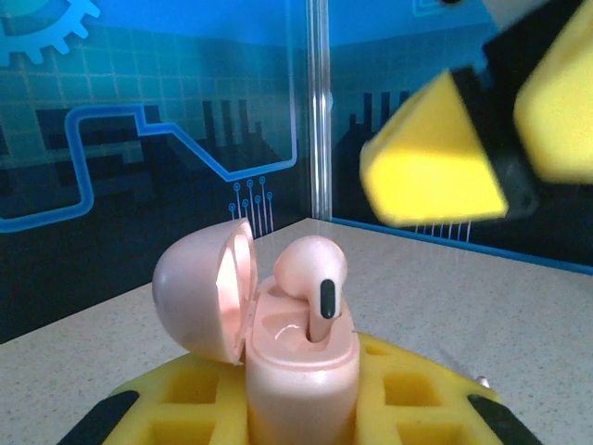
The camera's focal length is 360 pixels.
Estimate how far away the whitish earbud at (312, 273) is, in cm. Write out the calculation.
Actual size ~ 1.9 cm
Edges: (294, 242), (338, 316)
Size in pixels = sqrt((338 - 294)**2 + (316 - 242)**2) = 86 px
Depth = focal length * actual size / size in pixels = 360 * 1.9 / 86 = 8.0 cm
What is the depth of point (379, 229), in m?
0.86
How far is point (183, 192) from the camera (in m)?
0.65
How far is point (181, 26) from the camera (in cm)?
60.1
